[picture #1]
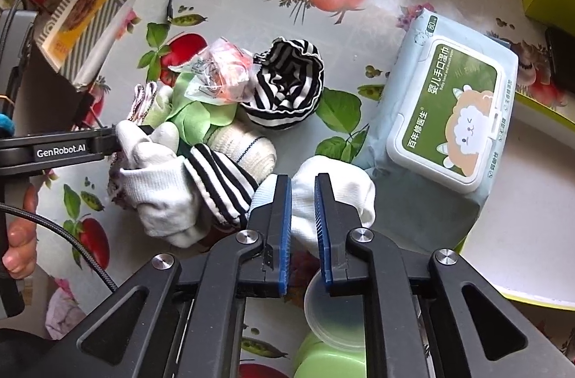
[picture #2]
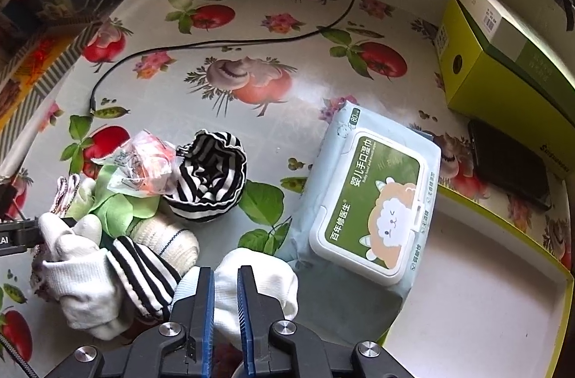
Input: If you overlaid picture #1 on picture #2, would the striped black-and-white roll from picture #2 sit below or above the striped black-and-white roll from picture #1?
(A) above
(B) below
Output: B
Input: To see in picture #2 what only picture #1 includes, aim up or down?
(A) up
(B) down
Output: B
